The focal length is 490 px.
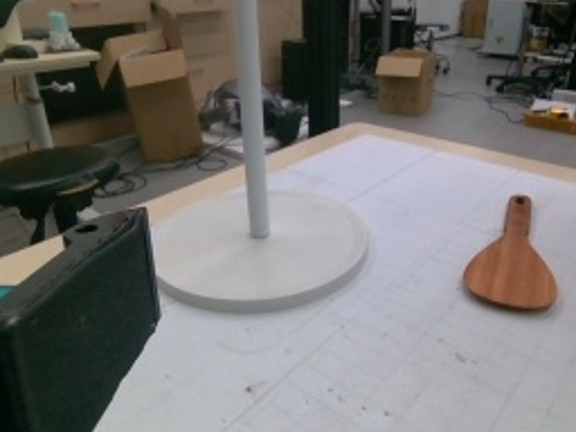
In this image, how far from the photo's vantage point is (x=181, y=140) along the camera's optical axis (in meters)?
2.44

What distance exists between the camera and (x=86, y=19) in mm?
2437

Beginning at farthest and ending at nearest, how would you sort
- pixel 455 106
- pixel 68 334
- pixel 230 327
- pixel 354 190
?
1. pixel 455 106
2. pixel 354 190
3. pixel 230 327
4. pixel 68 334

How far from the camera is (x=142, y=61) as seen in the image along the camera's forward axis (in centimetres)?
215.8

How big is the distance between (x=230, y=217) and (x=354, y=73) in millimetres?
3353

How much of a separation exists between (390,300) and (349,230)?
0.334 feet

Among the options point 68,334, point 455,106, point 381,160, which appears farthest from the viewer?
point 455,106

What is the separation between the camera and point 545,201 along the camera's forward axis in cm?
55.2

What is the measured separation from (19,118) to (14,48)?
0.52 meters

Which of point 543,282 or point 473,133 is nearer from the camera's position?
point 543,282

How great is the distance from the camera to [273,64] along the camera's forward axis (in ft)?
10.74

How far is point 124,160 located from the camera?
2.45 m

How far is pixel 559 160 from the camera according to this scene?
2.33 metres

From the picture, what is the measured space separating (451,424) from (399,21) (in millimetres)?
3712

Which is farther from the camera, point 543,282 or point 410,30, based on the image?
point 410,30

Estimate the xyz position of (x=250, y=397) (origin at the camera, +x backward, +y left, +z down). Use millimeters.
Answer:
(-318, 23, 115)

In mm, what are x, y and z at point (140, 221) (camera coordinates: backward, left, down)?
(-91, 26, 1)

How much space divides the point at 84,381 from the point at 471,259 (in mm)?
413

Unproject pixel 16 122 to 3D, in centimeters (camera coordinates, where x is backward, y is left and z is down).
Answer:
(-196.5, 102.6, -35.8)

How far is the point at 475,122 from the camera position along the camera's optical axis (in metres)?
2.92

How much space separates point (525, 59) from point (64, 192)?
11.947 ft

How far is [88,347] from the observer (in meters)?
0.07

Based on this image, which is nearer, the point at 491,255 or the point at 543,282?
the point at 543,282
